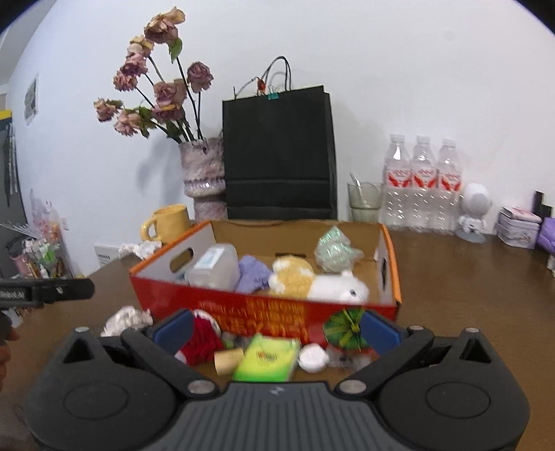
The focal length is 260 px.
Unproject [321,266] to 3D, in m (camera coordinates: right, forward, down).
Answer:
(0.069, 0.407, 0.026)

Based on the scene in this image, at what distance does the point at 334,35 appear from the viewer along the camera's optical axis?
459 mm

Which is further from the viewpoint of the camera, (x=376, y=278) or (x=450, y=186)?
(x=450, y=186)

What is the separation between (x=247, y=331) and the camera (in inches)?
10.93

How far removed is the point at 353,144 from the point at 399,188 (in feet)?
0.507

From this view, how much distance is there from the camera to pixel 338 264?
0.385 metres

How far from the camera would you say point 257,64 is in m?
0.554

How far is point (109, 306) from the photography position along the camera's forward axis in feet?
1.185

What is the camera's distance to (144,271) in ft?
1.097

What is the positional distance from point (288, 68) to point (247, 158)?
0.879ft

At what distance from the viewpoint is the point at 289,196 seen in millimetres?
561

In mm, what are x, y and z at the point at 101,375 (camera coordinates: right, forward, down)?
(-47, 50, 33)

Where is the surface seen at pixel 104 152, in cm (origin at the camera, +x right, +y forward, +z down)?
(-74.5, 86.7, -41.9)

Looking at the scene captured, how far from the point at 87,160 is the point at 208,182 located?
840mm

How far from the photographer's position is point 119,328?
25.6 cm

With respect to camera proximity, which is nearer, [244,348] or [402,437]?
[402,437]

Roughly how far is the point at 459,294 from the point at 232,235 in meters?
0.417

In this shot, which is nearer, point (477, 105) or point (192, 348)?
point (192, 348)

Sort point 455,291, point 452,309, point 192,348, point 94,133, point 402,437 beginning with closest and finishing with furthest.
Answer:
1. point 402,437
2. point 192,348
3. point 452,309
4. point 455,291
5. point 94,133

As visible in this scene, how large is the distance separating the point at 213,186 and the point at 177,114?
20.7 centimetres

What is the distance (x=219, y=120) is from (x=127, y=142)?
44.0cm

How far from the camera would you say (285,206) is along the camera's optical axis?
573 mm

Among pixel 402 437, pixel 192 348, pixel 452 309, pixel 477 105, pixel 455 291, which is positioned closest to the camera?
pixel 402 437
